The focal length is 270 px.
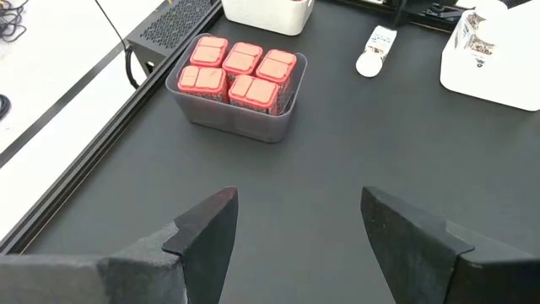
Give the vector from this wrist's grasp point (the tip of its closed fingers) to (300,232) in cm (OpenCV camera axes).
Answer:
(3.0, 8.9, 27.0)

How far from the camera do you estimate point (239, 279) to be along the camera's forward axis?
1.146 feet

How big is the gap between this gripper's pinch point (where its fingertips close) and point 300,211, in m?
0.294

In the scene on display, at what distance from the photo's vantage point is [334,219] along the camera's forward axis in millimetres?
390

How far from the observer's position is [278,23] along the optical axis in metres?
0.566

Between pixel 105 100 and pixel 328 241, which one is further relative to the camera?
pixel 105 100

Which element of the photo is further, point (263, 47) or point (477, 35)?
point (263, 47)

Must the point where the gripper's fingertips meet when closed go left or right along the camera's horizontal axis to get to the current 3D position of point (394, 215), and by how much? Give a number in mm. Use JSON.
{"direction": "right", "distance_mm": 25}

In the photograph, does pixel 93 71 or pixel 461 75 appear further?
pixel 93 71

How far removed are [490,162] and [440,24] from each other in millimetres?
347

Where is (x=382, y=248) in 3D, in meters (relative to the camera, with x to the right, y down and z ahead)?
(0.035, 0.030, 0.087)

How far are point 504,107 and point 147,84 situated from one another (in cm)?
65.9

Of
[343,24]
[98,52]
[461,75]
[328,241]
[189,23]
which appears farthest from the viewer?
[98,52]

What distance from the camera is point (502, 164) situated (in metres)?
0.441

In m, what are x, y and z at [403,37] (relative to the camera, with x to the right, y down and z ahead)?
(0.288, -0.257, 0.595)

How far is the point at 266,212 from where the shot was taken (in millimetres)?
394

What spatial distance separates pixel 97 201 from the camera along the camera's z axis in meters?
0.398

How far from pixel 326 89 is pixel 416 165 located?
0.207 meters

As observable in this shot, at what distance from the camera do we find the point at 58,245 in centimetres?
36.6

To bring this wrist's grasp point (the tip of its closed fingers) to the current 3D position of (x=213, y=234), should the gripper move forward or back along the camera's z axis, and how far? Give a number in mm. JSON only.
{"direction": "back", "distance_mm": 31}

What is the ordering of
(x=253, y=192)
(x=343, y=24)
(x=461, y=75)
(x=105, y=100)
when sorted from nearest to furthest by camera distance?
(x=253, y=192)
(x=461, y=75)
(x=343, y=24)
(x=105, y=100)

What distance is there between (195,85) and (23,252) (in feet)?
1.051

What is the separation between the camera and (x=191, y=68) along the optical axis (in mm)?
414

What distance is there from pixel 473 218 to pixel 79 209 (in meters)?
0.571

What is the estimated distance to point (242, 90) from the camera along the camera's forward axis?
1.295 ft

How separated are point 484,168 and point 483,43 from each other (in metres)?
0.209

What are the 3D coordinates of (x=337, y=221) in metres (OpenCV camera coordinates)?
(0.093, 0.095, 0.389)
